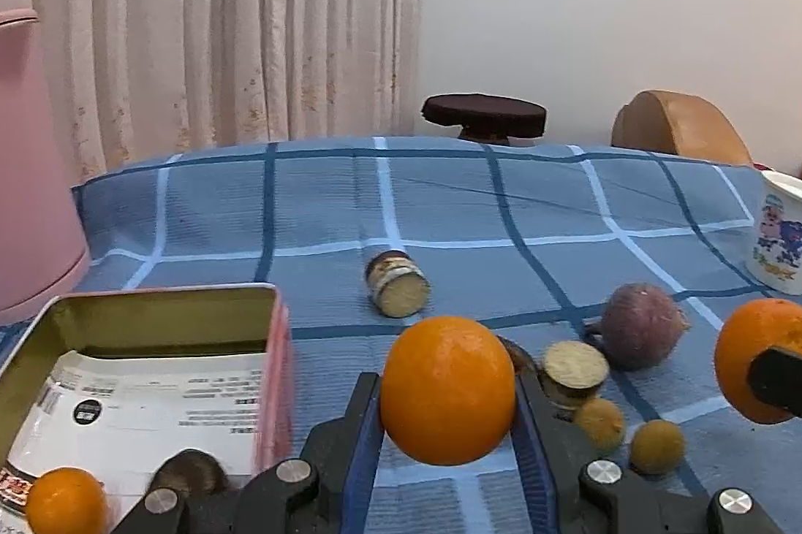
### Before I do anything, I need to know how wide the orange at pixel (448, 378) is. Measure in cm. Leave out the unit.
3.3

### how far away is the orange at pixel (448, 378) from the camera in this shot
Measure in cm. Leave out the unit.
10.2

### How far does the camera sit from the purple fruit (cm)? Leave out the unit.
22.3

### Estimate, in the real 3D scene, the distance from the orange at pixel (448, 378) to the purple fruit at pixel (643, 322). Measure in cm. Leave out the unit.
16.1

